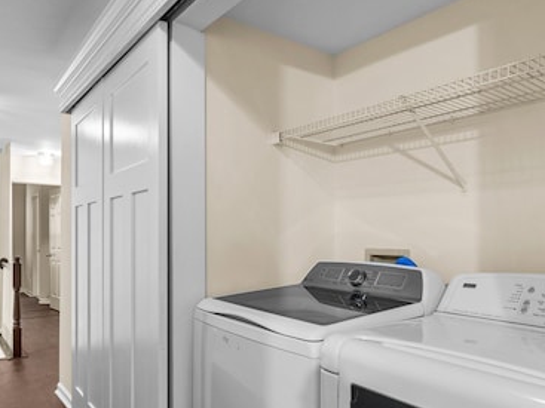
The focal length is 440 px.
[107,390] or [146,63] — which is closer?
[146,63]

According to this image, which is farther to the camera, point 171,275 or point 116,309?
point 116,309

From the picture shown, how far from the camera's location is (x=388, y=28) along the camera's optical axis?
1963mm

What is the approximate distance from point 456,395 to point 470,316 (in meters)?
0.59

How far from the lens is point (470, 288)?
1.35 meters

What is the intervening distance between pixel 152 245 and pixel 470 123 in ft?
4.17

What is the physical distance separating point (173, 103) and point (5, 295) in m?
4.60

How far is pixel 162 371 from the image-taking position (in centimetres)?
160

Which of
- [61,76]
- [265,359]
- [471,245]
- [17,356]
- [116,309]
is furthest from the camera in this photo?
[17,356]

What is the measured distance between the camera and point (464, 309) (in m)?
1.32

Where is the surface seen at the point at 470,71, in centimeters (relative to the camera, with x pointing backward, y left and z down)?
(-166, -73, -48)

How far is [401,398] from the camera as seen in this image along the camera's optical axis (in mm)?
853

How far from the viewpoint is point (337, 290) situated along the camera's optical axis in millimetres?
1719

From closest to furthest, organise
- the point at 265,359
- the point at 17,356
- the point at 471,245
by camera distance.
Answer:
the point at 265,359, the point at 471,245, the point at 17,356

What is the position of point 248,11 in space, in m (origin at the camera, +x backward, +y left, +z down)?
(-1.85, 0.09, -0.77)

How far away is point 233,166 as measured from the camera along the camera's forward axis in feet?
6.00

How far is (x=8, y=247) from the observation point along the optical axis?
5076 mm

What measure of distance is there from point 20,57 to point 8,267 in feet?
10.9

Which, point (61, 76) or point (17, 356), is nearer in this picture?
point (61, 76)

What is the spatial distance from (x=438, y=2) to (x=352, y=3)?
326 millimetres

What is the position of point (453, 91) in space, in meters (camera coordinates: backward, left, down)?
(-1.68, -0.68, -0.42)

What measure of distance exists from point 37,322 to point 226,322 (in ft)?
18.9

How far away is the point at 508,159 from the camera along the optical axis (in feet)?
5.06
